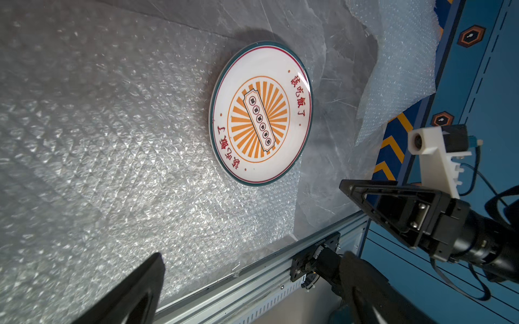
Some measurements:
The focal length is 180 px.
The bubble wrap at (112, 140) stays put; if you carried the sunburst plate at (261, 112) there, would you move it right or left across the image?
left
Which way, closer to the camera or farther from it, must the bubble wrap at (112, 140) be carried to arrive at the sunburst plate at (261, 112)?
farther
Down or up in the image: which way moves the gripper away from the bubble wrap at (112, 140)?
down
